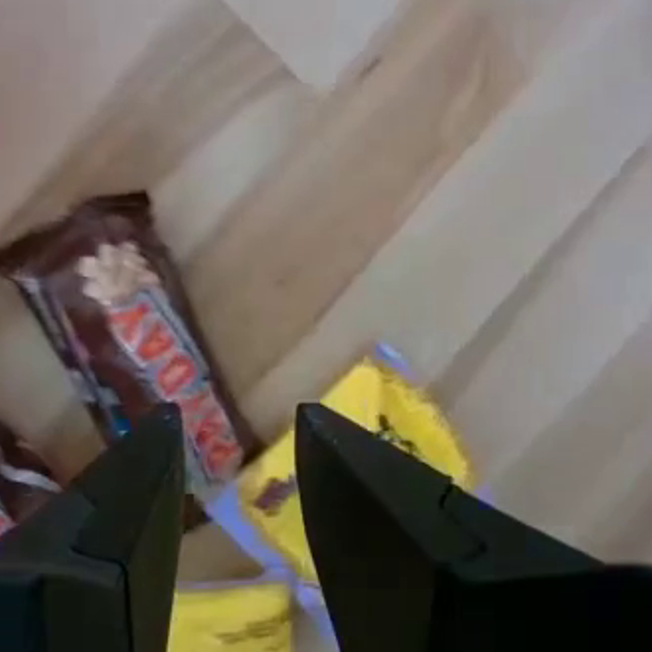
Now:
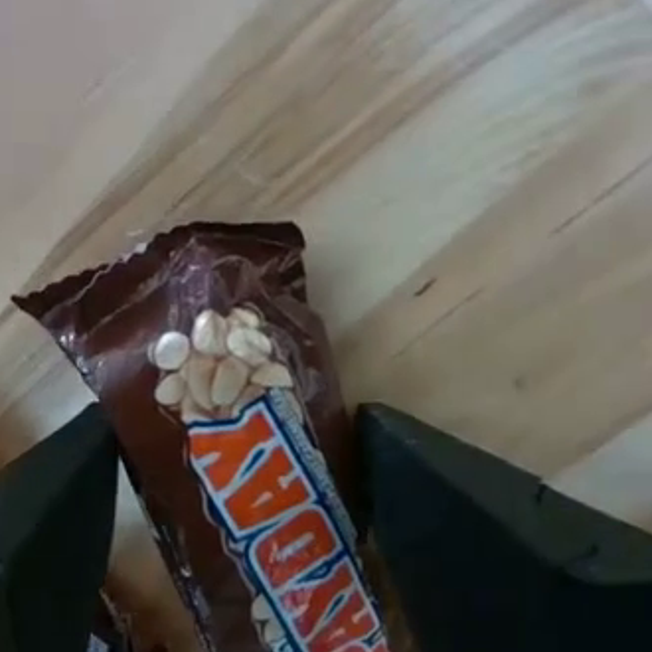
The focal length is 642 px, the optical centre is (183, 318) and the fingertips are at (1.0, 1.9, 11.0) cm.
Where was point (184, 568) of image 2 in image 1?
[103, 392]
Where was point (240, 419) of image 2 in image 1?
[134, 302]
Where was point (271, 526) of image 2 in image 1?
[161, 361]
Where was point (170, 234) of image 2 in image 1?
[80, 203]
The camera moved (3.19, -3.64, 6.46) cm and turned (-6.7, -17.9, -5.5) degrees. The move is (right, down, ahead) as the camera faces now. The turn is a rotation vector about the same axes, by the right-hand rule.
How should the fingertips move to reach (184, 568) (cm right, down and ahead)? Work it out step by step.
Match in image 1: (103, 392)
Lens distortion: small
With the camera's turn undone = (103, 392) rotated by (6.7, 17.9, 5.5) degrees = (302, 318)
Parallax in y = 318 − 568 = -250 px
Pixels from centre = 318 − 318 = 0 px
Depth = (focal length × move down − pixels from centre × move ahead) ÷ parallax = (642 × (-3.64) − 0 × 6.46) ÷ (-250) = (-2336.88 − 0) ÷ (-250) = -2336.88 ÷ (-250) = 9.3 cm
Right of the camera = (x − centre x) × depth ÷ focal length = (184 − 183) × 9.3 ÷ 642 = 0.0 cm
Down from the camera = (y − centre y) × depth ÷ focal length = (568 − 318) × 9.3 ÷ 642 = 3.6 cm
Offset = (right, down, depth) − fingertips = (0.0, 3.6, 9.3) − (1.0, 1.9, 11.0) = (-1.0, 1.7, -1.7) cm
Would the fingertips close on that exact spot? maybe
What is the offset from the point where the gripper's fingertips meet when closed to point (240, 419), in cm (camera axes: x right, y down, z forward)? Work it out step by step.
Match in image 1: (134, 302)
Lens distortion: small
With the camera's turn undone = (134, 302) rotated by (6.7, 17.9, 5.5) degrees = (344, 230)
Parallax in y = 230 − 419 = -189 px
Pixels from centre = 230 − 318 = -88 px
Depth = (focal length × move down − pixels from centre × move ahead) ÷ parallax = (642 × (-3.64) − (-88) × 6.46) ÷ (-189) = (-2336.88 − (-568.48)) ÷ (-189) = -1768.4 ÷ (-189) = 9.4 cm
Right of the camera = (x − centre x) × depth ÷ focal length = (240 − 183) × 9.4 ÷ 642 = 0.8 cm
Down from the camera = (y − centre y) × depth ÷ focal length = (419 − 318) × 9.4 ÷ 642 = 1.5 cm
Offset = (right, down, depth) − fingertips = (0.8, 1.5, 9.4) − (1.0, 1.9, 11.0) = (-0.2, -0.4, -1.6) cm
Would the fingertips close on that exact spot? yes
